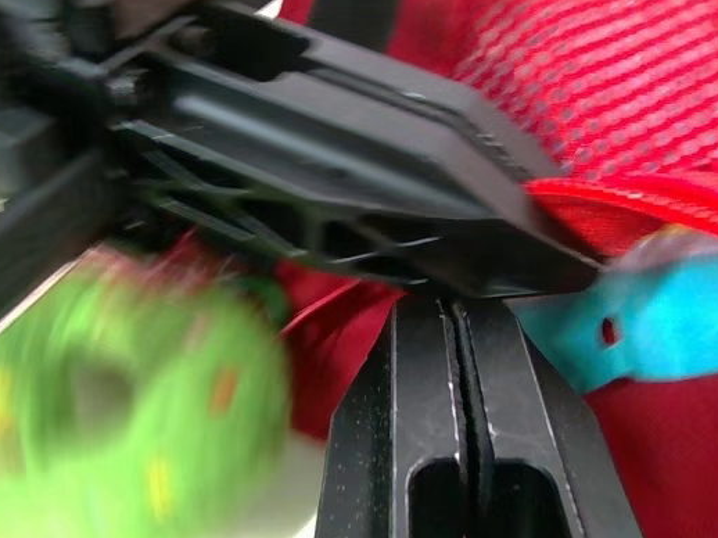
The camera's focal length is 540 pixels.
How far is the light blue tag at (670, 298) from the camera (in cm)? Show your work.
True span ≈ 2.1 cm
Edges: (660, 237), (683, 378)
Apparent span = sqrt((683 - 660)^2 + (378 - 237)^2) = 143 px
Distance = focal length * true span / apparent span = 540 * 2.1 / 143 = 7.9 cm
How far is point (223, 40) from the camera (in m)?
0.082
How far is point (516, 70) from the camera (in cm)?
10.4
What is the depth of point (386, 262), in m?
0.080
